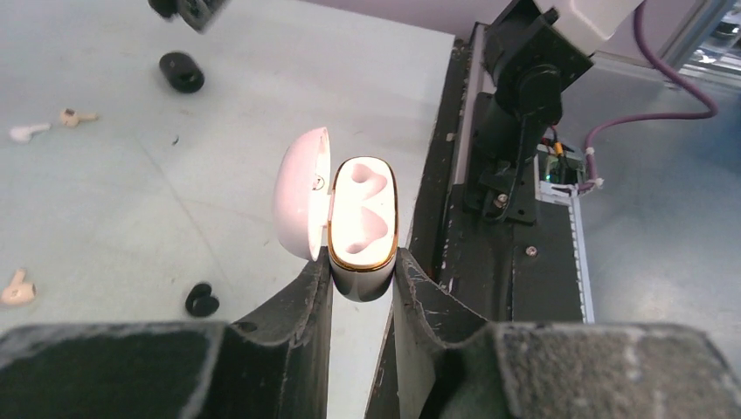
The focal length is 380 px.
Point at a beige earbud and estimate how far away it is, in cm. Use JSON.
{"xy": [19, 294], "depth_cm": 26.0}
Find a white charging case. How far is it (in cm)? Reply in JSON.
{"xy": [350, 209], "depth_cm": 12.5}
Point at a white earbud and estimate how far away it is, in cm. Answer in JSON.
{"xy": [22, 133], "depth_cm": 35.6}
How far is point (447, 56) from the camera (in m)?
0.55
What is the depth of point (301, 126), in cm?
41.6
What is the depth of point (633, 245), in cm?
35.8
